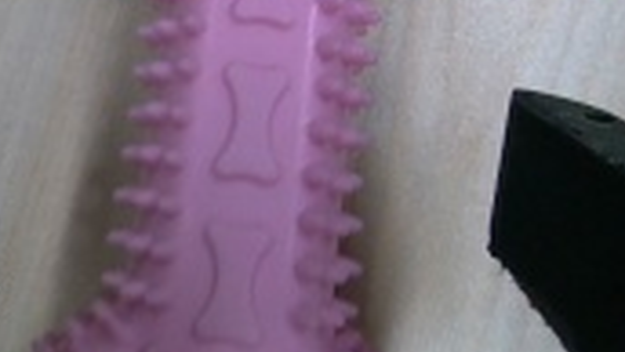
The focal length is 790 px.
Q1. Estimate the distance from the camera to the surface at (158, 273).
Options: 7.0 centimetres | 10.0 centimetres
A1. 10.0 centimetres

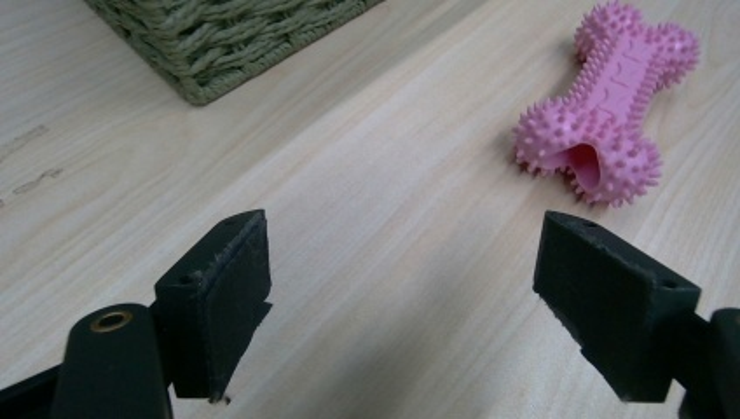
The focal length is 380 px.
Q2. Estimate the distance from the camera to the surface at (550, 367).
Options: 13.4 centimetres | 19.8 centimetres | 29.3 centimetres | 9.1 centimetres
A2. 13.4 centimetres

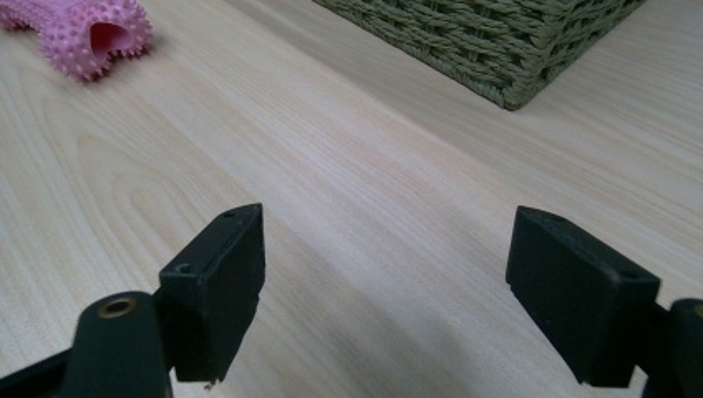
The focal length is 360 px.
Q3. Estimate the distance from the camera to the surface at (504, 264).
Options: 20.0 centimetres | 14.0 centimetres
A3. 14.0 centimetres

